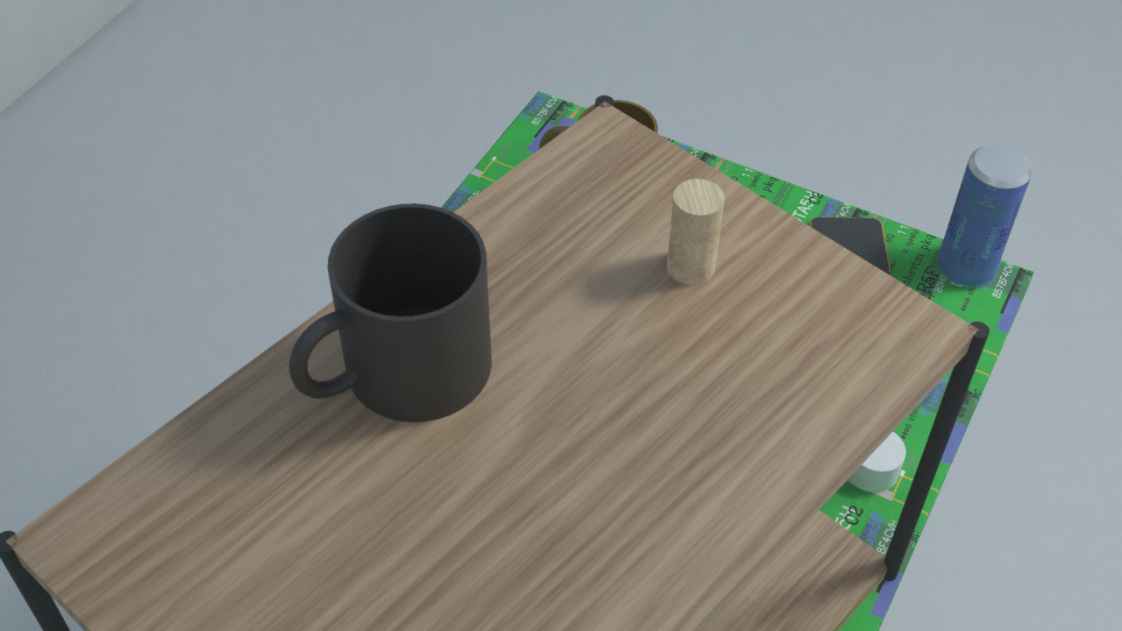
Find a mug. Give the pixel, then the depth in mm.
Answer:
(405, 281), 838 mm

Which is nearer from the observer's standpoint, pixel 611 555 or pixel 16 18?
pixel 611 555

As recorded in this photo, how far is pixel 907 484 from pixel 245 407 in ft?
1.87

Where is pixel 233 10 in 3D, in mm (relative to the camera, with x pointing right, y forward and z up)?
(-677, 2894, 632)

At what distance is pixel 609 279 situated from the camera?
34.60 inches

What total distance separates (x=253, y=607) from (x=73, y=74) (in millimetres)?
2273

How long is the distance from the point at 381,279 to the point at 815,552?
17.27 inches

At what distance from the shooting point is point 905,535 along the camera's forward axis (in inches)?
40.42

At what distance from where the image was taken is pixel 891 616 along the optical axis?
2011mm

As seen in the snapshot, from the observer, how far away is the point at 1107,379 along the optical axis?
229.0cm

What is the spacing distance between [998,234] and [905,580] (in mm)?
959

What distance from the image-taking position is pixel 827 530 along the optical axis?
3.564 ft

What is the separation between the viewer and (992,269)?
1.26 m

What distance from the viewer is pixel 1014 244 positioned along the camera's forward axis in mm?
2483

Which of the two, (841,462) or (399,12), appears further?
(399,12)

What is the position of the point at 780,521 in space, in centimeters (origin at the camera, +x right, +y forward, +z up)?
(12.0, 76.6, -11.2)

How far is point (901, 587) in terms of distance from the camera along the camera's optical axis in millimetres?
2041

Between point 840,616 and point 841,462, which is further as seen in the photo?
point 840,616
